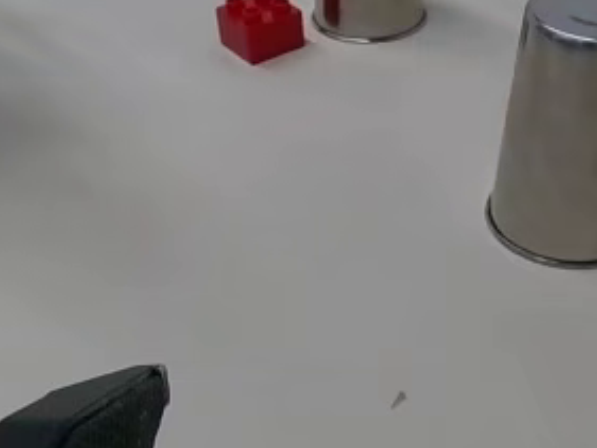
Q: Between pixel 107,444 and pixel 60,130, which is nearer the lens?
A: Going with pixel 107,444.
Q: Pixel 591,79 — depth? Answer in m. A rough figure will do.
A: Roughly 0.25 m.
Q: Is it the case that pixel 542,266 is closer to the camera than pixel 162,198? (Y/N)
A: Y
Q: What's the camera's distance to pixel 149,389? Answer in m. A rough figure will do.
A: 0.10 m or so.
Q: From the camera's point of view, is pixel 58,81 more than 0.85 m away? (Y/N)
A: N
Q: Estimate how far pixel 162,198 lies from pixel 58,81 in the physical scene. Answer in m. A rough figure will do.
A: It's about 0.11 m.
Q: Any idea how far pixel 542,266 is from pixel 60,130? Answer in m. A rough figure will do.
A: roughly 0.21 m
Q: Tell me the distance between pixel 107,444 and pixel 591,79. Answer in m. A rough figure will do.
A: My estimate is 0.21 m.
